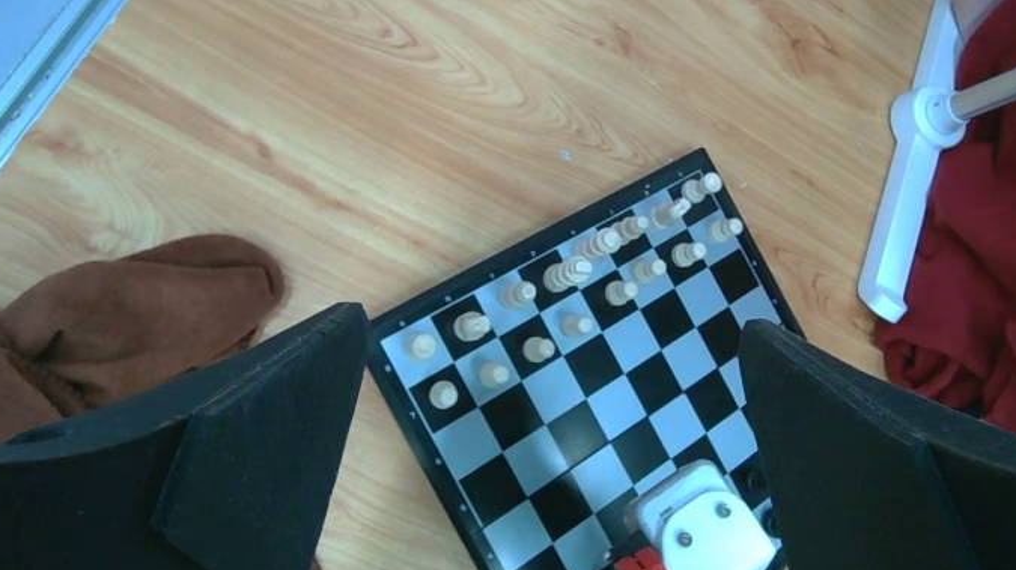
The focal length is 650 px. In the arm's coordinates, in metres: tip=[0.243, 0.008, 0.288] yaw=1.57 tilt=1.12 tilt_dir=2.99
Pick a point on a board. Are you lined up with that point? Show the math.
Board: pixel (548, 448)
Going straight down, the gripper lands at: (424, 365)
Offset right in the picture ≈ 0.081 m
Offset up in the picture ≈ -0.048 m
Picture right, in the arm's axes = (cos(yaw), sin(yaw)) = (cos(1.57), sin(1.57)) = (0.001, 1.000)
Picture up, in the arm's axes = (-sin(yaw), cos(yaw)) = (-1.000, 0.001)
Move = offset right · picture right + offset up · picture up = 0.081 · (0.001, 1.000) + (-0.048) · (-1.000, 0.001) = (0.048, 0.081) m
New position = tip + move = (0.243, 0.008) + (0.048, 0.081) = (0.291, 0.089) m
Distance to move = √(0.048² + 0.081²) = 0.094 m
Lined up (within 0.02 m)? 0.094 ≥ 0.02, so no
